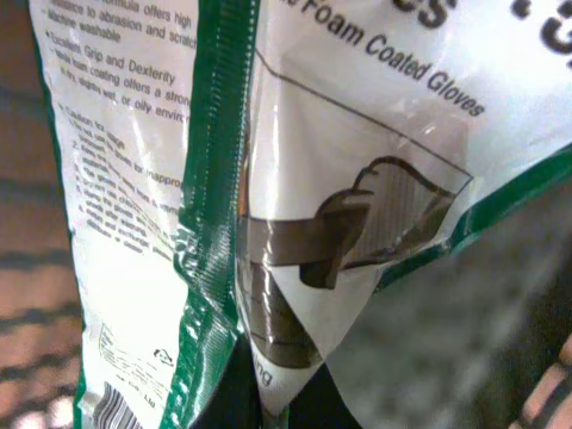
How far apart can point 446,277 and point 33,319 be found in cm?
23.4

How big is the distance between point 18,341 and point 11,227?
0.07 meters

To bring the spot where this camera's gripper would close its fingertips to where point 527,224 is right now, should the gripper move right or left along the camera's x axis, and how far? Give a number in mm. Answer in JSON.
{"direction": "right", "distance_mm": 136}

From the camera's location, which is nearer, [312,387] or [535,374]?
[312,387]

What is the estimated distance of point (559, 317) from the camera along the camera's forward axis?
208 millimetres

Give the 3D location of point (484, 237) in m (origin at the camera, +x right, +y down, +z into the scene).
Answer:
(0.113, 0.013, 0.222)

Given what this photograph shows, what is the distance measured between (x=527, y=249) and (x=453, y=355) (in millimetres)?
73

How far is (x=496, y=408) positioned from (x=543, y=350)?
42 mm

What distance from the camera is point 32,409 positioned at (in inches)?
9.25

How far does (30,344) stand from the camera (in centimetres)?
21.4

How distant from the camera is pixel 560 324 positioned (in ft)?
0.68

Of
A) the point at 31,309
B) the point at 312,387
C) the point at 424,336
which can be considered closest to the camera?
the point at 312,387

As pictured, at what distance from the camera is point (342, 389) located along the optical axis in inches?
9.42

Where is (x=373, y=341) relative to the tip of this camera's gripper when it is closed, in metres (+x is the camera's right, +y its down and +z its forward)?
(0.056, 0.043, 0.141)

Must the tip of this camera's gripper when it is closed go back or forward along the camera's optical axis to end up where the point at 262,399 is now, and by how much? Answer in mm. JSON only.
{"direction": "back", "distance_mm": 22}

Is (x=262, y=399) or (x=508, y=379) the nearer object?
(x=262, y=399)

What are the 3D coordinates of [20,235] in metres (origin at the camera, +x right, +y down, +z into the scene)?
(-0.127, 0.010, 0.181)

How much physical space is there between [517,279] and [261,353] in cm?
19.6

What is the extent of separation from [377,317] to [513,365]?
0.08 meters

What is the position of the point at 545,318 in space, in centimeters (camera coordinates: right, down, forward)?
(14.1, 5.7, 21.0)

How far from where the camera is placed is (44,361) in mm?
228

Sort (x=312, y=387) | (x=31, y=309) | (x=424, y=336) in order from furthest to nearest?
(x=424, y=336) → (x=31, y=309) → (x=312, y=387)

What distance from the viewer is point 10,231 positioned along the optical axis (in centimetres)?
17.7

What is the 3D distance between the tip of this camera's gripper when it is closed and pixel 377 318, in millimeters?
154

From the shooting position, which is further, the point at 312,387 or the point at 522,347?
the point at 522,347

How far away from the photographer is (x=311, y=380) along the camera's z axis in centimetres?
7.0

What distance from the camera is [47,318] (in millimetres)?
215
